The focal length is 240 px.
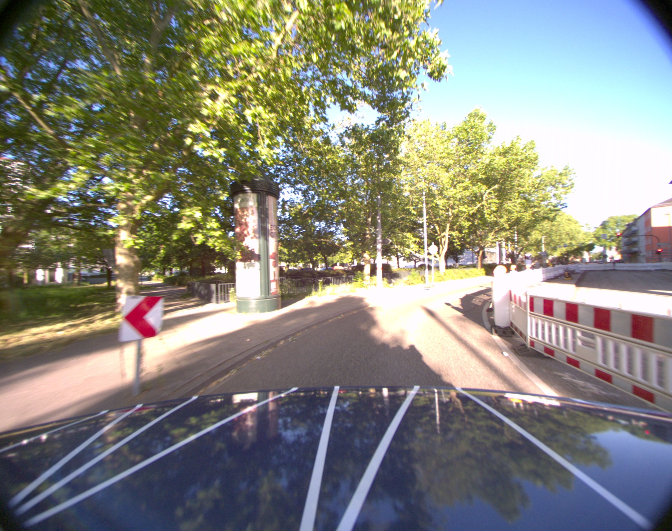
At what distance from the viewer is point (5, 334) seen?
21.5 feet

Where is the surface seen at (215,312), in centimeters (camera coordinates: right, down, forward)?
(-472, 171, 914)

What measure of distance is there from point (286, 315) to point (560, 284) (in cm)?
2119

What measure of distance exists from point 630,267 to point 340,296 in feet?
166

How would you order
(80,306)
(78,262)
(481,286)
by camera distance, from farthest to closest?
(78,262) > (481,286) > (80,306)

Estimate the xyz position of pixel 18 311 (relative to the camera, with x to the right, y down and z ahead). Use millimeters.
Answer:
(-12283, 1672, 9085)

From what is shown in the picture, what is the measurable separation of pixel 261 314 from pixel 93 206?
1296 cm

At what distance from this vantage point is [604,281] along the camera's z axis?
786 inches

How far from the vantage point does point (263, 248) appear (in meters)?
7.77

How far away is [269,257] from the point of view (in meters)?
8.01

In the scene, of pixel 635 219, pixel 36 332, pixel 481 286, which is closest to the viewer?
pixel 36 332

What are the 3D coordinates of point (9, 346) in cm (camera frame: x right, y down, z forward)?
(-706, 169, 509)

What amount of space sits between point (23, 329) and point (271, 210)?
823 cm

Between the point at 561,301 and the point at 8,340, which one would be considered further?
the point at 561,301

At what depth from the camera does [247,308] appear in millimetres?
7621

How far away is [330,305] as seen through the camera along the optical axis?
999cm

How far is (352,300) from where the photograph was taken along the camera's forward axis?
1132 cm

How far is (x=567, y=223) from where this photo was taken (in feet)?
217

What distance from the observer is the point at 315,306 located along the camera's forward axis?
31.8 feet

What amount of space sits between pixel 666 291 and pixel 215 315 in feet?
75.4

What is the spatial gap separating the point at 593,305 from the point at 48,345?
17604mm

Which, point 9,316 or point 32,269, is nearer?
point 9,316

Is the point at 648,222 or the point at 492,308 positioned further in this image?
the point at 648,222
